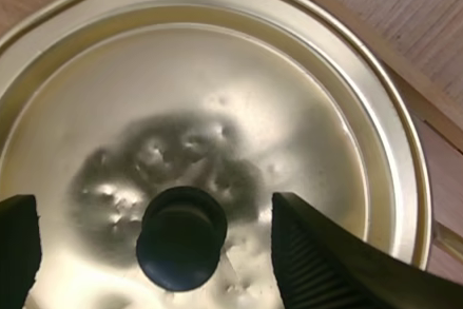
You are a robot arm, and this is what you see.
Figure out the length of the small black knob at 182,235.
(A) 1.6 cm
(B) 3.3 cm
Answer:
(B) 3.3 cm
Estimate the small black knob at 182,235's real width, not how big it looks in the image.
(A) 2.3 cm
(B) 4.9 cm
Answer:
(A) 2.3 cm
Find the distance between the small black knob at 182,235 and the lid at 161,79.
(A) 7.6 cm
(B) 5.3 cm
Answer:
(B) 5.3 cm
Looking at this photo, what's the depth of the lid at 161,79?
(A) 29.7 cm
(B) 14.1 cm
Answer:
(B) 14.1 cm
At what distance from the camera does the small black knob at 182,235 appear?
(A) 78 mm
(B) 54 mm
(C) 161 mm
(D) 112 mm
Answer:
(D) 112 mm
